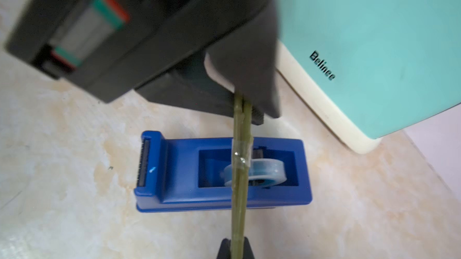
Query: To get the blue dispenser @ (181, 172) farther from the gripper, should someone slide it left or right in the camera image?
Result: left
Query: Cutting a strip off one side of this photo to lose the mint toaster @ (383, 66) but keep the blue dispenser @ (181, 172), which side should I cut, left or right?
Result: right
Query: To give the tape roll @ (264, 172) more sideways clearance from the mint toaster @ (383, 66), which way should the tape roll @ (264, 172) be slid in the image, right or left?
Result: left
